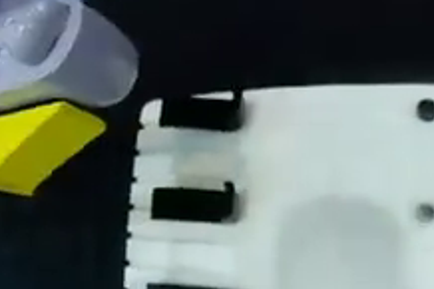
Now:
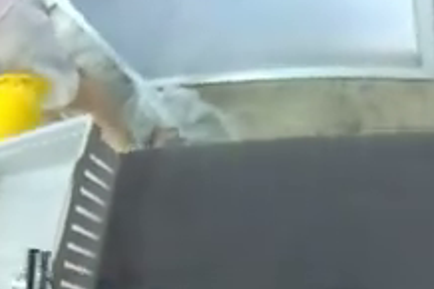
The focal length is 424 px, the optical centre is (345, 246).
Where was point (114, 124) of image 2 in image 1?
hidden
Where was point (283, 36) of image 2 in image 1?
out of view
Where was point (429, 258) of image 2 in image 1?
[397, 1]
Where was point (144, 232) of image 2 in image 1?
hidden
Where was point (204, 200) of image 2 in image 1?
out of view
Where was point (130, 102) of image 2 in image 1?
out of view
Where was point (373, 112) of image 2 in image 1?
out of view
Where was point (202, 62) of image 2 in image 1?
out of view
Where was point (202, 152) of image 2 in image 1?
out of view
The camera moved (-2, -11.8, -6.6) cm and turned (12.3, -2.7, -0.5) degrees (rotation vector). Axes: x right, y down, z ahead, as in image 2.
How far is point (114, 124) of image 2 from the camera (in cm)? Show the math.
Match in image 1: hidden, so can't triangulate
Estimated depth ≈ 139.4 cm
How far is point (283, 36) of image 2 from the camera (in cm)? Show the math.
Match in image 1: out of view, so can't triangulate
Estimated depth ≈ 123.1 cm
